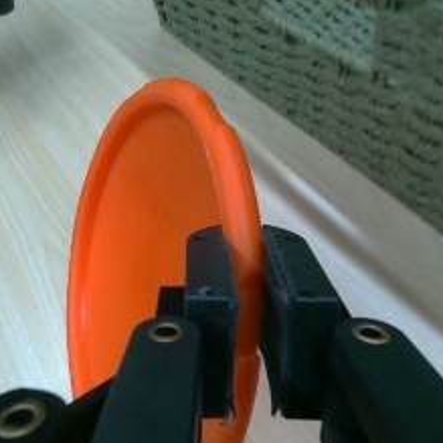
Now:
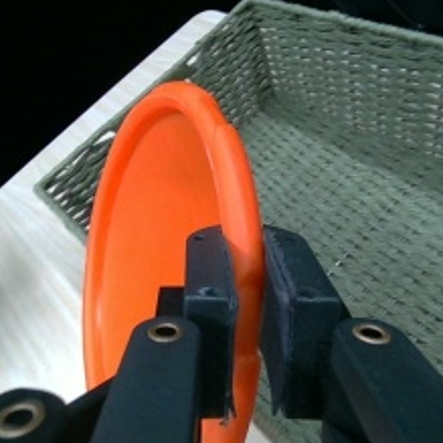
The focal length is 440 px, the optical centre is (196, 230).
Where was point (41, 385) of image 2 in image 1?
[75, 136]
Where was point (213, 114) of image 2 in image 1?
moved
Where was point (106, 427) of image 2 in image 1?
on the gripper
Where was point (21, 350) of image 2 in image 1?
[52, 107]
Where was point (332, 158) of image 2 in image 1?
out of view
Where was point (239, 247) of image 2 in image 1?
moved
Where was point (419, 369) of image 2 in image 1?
on the gripper
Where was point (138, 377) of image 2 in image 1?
on the gripper
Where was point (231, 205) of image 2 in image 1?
moved
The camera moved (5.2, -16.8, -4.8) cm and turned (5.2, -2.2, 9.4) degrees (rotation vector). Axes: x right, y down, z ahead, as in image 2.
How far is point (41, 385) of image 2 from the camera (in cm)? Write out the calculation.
In image 1: (75, 136)
Lens distortion: small
With the camera's turn undone = (75, 136) rotated by (-5.2, 2.2, -9.4) degrees = (84, 197)
Parallax in y = 197 − 385 = -188 px
Pixels from centre = 197 − 230 = -33 px
Depth = (focal length × move down − pixels from centre × move ahead) ÷ parallax = (440 × (-16.8) − (-33) × (-4.8)) ÷ (-188) = (-7392 − 158.4) ÷ (-188) = -7550.4 ÷ (-188) = 40.2 cm
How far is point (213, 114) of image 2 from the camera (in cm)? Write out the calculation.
In image 1: it moved, so can't triangulate
Depth by eye ≈ 12.6 cm
